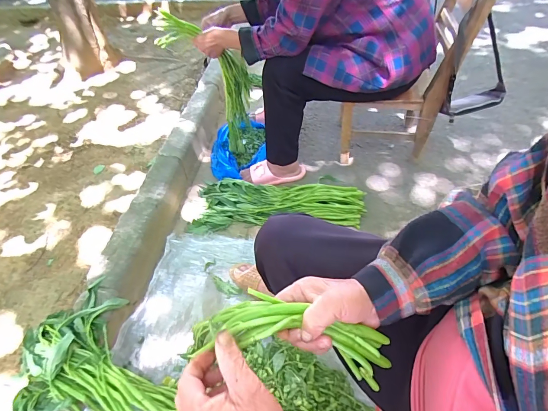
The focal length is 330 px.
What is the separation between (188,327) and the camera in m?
0.852

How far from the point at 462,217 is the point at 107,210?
1.120 meters

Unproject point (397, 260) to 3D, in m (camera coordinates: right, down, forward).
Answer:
(0.130, 0.058, 0.346)

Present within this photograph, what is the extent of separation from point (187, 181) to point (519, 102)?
1467 mm

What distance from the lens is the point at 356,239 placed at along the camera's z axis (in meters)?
0.459

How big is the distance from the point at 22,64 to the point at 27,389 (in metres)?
2.090

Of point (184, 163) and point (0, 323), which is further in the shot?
point (184, 163)

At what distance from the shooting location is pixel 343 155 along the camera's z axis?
122.1cm

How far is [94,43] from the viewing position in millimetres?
1752

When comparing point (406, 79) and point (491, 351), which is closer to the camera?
point (491, 351)

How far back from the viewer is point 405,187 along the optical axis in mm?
1147

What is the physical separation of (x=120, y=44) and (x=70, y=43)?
0.342 m

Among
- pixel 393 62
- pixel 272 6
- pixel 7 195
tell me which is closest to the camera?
pixel 393 62

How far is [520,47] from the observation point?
1.802 m

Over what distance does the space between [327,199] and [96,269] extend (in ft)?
2.280

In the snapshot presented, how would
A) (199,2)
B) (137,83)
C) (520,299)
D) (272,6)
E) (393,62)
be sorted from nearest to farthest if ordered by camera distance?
(520,299) → (393,62) → (272,6) → (137,83) → (199,2)

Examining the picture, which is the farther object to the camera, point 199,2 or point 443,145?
point 199,2

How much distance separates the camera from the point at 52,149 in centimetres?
140.8

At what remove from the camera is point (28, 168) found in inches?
52.76

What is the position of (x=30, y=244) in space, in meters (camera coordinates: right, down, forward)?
(-0.778, 0.125, 1.047)

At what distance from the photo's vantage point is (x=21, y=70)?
1.923 m

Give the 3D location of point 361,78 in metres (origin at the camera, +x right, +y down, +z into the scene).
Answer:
(0.238, -0.346, 0.891)

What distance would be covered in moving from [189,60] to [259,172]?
42.04 inches
